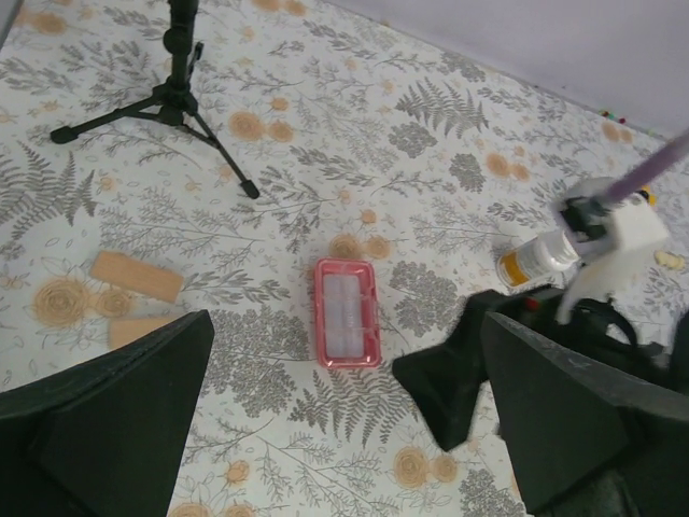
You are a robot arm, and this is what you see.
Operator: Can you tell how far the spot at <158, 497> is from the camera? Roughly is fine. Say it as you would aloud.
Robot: Four inches
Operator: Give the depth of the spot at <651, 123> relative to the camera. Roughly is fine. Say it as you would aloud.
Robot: Thirty-four inches
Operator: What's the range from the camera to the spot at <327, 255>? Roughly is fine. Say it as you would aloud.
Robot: Twenty inches
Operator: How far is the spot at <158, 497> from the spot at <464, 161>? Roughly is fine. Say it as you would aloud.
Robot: Twenty-four inches
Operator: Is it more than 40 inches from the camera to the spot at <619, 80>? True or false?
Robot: False
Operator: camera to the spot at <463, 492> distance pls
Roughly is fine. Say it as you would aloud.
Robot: Nineteen inches
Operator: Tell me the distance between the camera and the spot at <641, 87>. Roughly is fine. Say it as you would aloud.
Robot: Thirty-one inches
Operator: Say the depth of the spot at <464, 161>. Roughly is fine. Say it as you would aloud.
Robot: Twenty-five inches
